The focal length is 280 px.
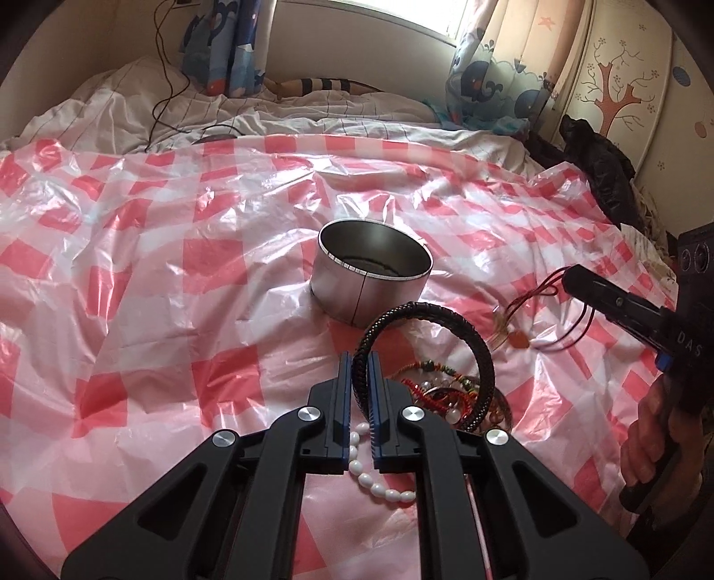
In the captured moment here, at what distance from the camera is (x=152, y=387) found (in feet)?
0.472

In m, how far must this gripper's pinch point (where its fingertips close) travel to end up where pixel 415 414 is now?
0.056

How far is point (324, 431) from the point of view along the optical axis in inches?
2.92

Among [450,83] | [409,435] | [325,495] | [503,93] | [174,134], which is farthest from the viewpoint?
[503,93]

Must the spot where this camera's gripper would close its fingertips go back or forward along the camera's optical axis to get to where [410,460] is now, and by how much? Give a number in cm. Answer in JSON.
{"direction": "back", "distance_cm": 6.5}

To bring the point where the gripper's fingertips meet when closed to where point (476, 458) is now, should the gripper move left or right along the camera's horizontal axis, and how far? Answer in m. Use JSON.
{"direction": "right", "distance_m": 0.034}

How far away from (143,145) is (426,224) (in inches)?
24.28

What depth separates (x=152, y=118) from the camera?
41.7cm

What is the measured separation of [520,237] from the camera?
0.360 metres

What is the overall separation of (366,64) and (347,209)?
0.884 m

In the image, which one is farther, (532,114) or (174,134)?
(532,114)

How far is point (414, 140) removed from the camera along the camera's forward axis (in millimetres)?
623

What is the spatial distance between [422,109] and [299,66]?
0.480m

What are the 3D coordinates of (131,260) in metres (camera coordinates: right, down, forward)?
(-0.209, -0.029, 0.193)

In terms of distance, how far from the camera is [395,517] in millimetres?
122

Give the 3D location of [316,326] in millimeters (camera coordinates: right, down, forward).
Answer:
(-29, 27, 209)

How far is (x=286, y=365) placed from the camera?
18.0 centimetres

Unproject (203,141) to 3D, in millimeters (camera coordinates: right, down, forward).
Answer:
(-300, -296, 426)

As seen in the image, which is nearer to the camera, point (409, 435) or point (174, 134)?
point (409, 435)

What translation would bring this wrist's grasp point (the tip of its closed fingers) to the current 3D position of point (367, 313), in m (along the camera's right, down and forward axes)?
(0.010, -0.017, 0.080)

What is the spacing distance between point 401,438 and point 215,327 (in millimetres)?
162

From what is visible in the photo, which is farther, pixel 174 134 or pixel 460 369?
pixel 174 134

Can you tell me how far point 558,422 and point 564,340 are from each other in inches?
4.67

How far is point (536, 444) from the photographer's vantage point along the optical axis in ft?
0.497

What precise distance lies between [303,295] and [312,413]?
0.158 metres

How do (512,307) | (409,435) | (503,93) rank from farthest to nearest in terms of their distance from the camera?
(503,93), (512,307), (409,435)

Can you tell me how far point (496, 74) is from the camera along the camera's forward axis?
33.56 inches
